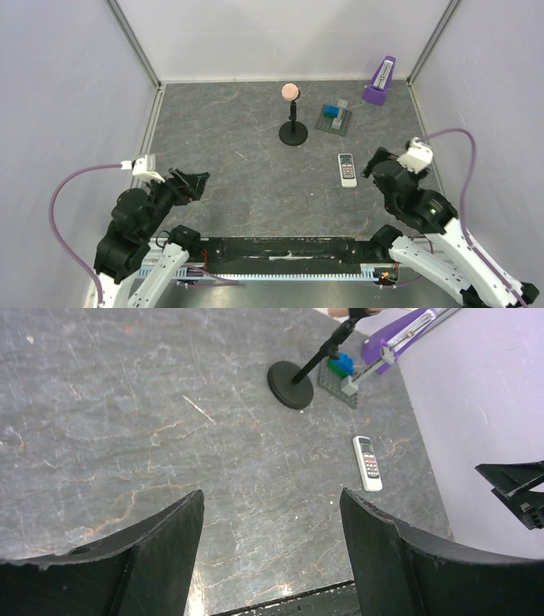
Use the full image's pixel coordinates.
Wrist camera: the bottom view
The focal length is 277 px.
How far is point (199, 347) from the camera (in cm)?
50.6
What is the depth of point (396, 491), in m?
0.699
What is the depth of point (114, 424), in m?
0.381
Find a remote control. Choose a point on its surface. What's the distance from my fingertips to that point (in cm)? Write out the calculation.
Where the fingertips would meet: at (272, 499), depth ≈ 14.9 cm
Remote control: at (367, 462), depth ≈ 65.1 cm
Forward = object depth - fingertip depth = 65.1 - 14.9 = 50.2 cm
Right of the fingertips ≈ 21.7 cm
Down from the fingertips ≈ -1.9 cm
Total distance = √(forward² + right² + down²) = √(50.2² + 21.7² + (-1.9)²) = 54.7 cm
